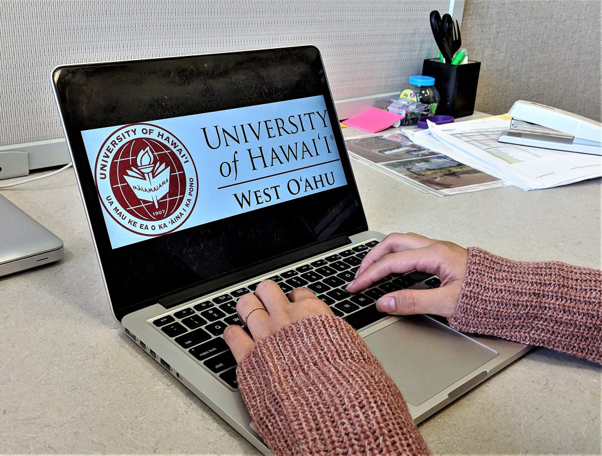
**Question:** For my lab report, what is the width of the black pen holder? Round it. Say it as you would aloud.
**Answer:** Seven centimetres.

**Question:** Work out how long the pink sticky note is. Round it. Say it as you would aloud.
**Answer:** Eight centimetres.

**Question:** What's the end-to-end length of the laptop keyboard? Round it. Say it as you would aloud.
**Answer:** Twenty-one centimetres.

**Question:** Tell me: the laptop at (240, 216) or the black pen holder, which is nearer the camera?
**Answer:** The laptop.

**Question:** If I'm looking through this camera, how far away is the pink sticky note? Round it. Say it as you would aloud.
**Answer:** One hundred eighteen centimetres.

